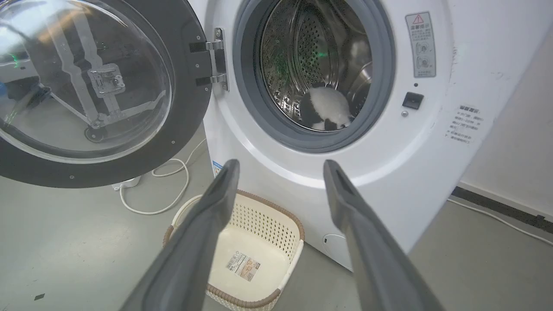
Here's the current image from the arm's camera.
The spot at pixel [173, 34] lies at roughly 405 millimeters from the camera.
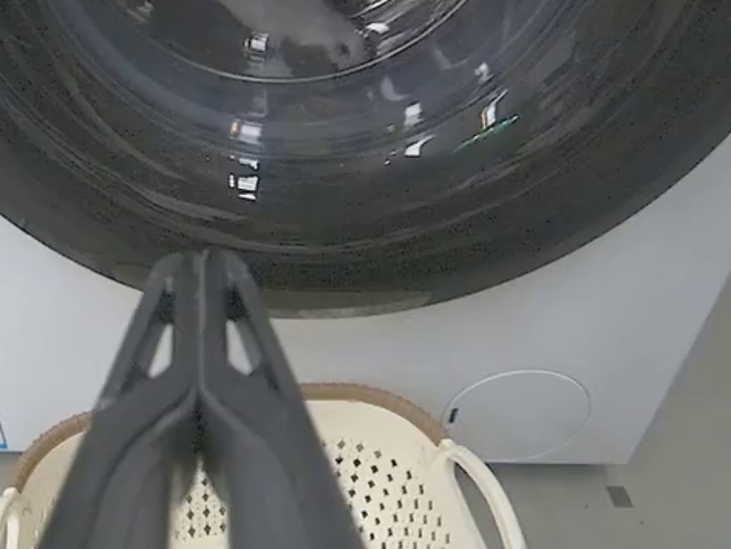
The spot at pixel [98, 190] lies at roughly 420 millimeters from the camera.
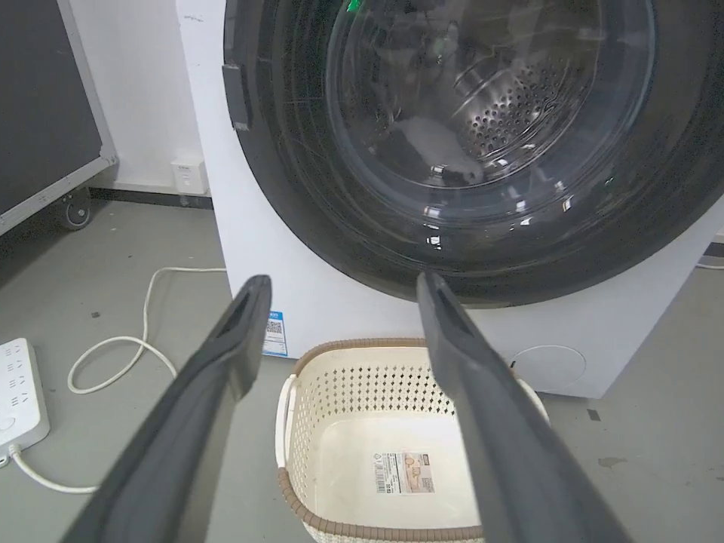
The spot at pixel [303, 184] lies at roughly 412 millimeters from the camera.
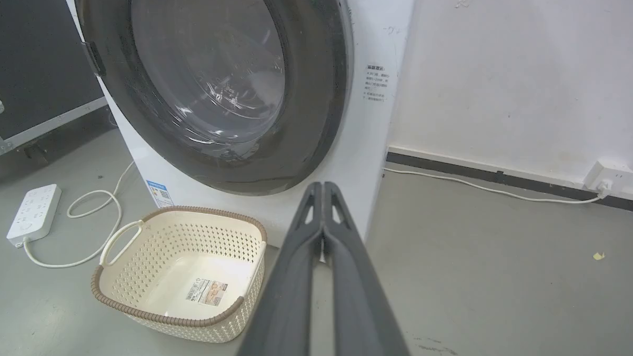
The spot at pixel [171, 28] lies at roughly 434 millimeters from the camera.
